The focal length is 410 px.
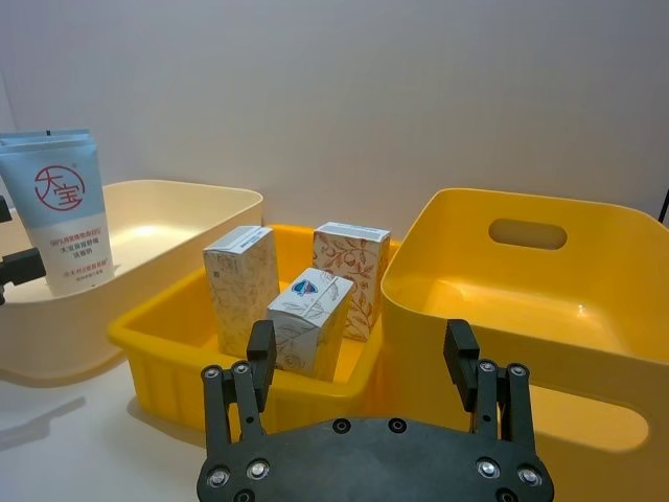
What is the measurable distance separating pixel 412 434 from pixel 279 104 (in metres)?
0.479

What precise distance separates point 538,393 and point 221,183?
1.570 ft

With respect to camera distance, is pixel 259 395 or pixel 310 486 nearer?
pixel 310 486

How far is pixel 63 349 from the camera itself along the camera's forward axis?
12.22 inches

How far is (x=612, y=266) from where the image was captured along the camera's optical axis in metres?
0.418

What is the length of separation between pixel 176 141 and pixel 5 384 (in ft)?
1.274

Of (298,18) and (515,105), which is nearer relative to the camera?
(515,105)

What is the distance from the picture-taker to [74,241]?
1.152 feet

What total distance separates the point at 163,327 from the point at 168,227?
1.191 ft

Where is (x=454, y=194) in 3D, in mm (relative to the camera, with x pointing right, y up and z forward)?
(132, 64, 461)

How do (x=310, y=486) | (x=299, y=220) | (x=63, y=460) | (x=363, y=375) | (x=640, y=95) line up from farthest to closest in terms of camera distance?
1. (x=299, y=220)
2. (x=640, y=95)
3. (x=63, y=460)
4. (x=363, y=375)
5. (x=310, y=486)

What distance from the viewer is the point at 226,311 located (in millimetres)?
338

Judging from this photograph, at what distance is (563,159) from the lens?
1.382ft

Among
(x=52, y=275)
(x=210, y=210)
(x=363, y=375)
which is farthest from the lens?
(x=210, y=210)

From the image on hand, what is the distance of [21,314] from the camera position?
289 mm

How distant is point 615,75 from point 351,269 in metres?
0.307

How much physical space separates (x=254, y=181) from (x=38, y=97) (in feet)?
1.403

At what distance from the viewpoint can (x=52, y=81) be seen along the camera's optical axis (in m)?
0.653

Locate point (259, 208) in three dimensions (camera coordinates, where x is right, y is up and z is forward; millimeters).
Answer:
(-100, 55, 539)

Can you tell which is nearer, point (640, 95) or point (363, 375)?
point (363, 375)

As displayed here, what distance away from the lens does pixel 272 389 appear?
225mm

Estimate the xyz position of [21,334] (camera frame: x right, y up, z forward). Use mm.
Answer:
(-230, -61, 297)

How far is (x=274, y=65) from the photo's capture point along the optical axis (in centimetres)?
50.5
